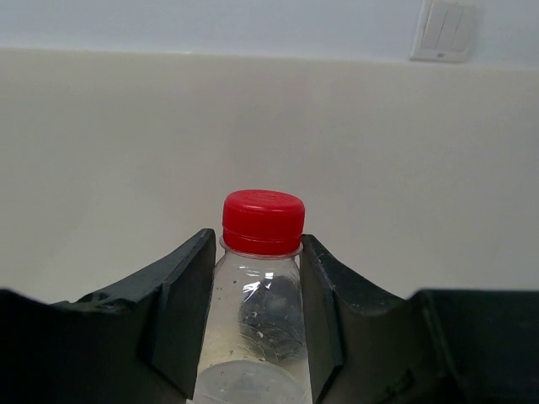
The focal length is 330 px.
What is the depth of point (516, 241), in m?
0.580
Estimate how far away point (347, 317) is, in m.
0.061
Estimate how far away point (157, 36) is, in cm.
41.0
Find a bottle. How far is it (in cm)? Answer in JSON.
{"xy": [253, 362], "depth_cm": 14.4}
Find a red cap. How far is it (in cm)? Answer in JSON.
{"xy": [263, 220], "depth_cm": 13.5}
